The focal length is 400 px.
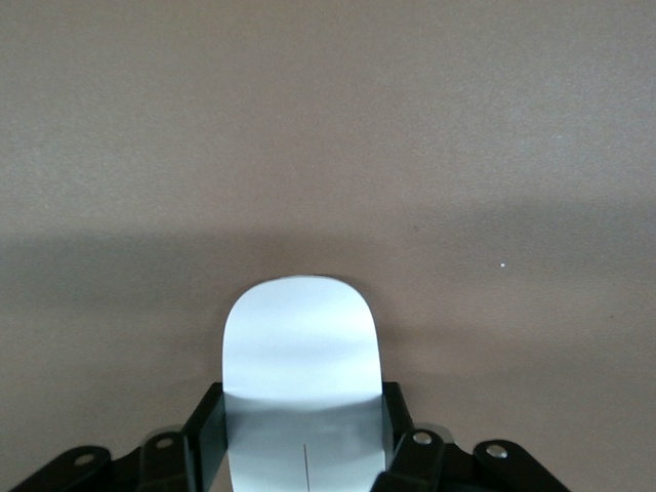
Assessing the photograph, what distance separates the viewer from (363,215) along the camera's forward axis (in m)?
0.15

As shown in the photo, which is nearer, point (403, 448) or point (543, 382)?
point (403, 448)

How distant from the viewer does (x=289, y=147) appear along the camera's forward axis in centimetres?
14.7

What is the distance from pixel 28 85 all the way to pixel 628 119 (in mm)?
222

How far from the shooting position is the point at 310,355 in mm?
148

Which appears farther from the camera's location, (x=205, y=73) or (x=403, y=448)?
(x=205, y=73)

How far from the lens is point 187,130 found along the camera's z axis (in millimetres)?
146

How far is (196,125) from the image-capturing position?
0.15 meters

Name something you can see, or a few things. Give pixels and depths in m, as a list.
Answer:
- mouse [301, 337]: 0.149 m

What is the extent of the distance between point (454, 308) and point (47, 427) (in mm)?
171

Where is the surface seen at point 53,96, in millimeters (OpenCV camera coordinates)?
(-102, -56, 144)

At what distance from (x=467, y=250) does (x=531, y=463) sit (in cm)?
7.6

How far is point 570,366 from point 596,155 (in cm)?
8.4

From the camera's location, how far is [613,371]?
159 mm

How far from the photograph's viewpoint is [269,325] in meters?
0.15

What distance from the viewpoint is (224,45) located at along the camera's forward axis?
0.14 m

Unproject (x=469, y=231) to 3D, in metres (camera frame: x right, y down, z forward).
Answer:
(0.053, -0.007, 0.152)
